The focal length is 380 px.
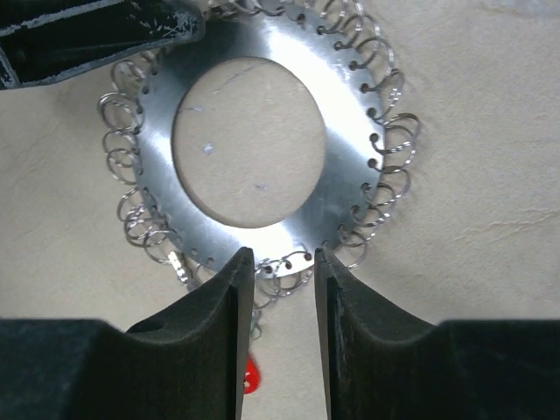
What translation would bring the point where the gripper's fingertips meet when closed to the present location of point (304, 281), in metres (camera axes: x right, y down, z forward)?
(0.011, 0.019, 0.048)

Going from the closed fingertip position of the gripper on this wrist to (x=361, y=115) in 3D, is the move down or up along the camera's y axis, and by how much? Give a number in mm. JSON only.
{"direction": "up", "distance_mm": 62}

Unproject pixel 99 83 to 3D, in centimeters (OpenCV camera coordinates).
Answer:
(-10.5, -7.4, 22.3)

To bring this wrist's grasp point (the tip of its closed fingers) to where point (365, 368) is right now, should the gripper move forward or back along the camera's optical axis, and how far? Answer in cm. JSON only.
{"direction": "back", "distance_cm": 9.5}

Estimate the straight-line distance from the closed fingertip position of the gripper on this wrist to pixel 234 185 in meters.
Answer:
0.067

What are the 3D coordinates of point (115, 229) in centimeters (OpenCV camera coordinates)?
(-10.1, 1.2, 23.4)

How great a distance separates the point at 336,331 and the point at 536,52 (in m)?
0.144

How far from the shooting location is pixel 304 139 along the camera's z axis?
187 millimetres

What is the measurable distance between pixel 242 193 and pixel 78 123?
115mm

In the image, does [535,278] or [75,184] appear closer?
[535,278]

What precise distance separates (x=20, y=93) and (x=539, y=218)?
0.299m

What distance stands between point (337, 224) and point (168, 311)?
0.378 ft

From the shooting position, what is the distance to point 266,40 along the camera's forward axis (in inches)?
7.34

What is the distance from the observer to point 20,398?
0.099 feet

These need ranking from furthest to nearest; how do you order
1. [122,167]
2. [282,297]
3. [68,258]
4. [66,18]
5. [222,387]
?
[68,258], [122,167], [282,297], [66,18], [222,387]

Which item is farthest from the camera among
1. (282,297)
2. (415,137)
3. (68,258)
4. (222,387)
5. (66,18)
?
(68,258)

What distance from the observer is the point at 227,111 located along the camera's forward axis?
0.199m

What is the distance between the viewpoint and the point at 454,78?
16.2 cm

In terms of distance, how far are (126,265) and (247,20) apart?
0.157m

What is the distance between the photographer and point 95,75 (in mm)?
223

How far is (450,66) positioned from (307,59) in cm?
6.4

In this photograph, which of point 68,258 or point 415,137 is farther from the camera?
point 68,258

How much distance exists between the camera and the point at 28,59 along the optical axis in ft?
0.485

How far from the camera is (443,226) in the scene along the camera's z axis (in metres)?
0.171

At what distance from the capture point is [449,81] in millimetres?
163

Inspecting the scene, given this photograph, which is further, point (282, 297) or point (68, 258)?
point (68, 258)

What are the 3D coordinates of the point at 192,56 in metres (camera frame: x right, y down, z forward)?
(-0.046, -0.080, 0.200)
